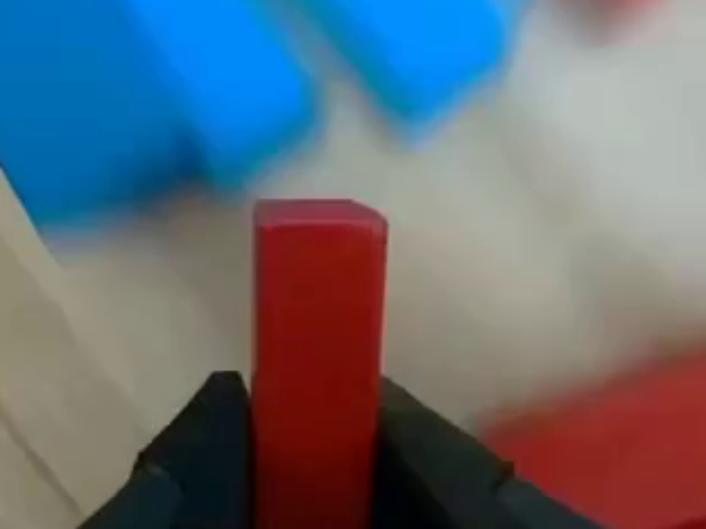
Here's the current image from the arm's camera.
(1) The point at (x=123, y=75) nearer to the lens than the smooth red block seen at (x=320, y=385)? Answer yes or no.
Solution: no
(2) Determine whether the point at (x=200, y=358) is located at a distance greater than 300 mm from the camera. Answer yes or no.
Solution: no
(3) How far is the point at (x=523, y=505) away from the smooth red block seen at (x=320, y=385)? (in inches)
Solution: 0.9 in
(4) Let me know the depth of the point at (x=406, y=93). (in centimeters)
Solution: 12.8 cm
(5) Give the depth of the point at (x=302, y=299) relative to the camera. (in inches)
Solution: 3.0 in
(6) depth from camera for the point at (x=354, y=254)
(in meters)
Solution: 0.077 m
